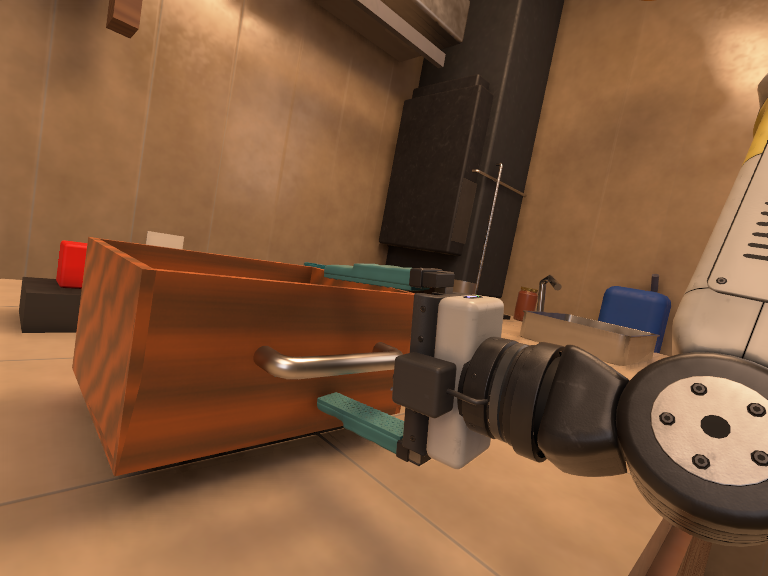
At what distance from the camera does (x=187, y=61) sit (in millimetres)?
1600

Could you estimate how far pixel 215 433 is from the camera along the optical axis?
12.04 inches

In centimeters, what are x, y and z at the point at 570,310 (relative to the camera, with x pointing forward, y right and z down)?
(216.5, 102.4, 12.4)

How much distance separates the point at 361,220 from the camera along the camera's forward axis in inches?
93.62

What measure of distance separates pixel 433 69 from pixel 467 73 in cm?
27.8

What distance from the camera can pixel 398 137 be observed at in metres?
2.401

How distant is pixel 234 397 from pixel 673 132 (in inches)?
91.98

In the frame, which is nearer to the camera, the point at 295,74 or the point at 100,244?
the point at 100,244

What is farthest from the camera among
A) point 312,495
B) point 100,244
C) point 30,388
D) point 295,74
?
point 295,74

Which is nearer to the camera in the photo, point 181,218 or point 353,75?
point 181,218

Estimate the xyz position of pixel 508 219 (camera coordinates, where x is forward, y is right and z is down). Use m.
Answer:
(2.342, 0.740, -0.407)

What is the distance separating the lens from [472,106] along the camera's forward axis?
2.035m

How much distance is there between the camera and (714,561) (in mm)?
1675

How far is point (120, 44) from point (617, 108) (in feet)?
7.487

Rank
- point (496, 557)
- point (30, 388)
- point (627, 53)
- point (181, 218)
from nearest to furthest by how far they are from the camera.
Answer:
point (496, 557) → point (30, 388) → point (181, 218) → point (627, 53)

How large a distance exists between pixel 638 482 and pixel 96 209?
5.948ft

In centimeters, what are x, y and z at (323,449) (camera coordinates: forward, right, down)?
(40.5, -6.2, 16.6)

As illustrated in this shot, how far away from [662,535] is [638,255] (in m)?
1.862

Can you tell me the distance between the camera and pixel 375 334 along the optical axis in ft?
1.336

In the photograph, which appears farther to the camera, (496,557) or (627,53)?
(627,53)

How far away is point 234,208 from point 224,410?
170.3cm

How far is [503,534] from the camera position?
12.74 inches

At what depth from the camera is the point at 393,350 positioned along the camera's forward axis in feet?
1.170
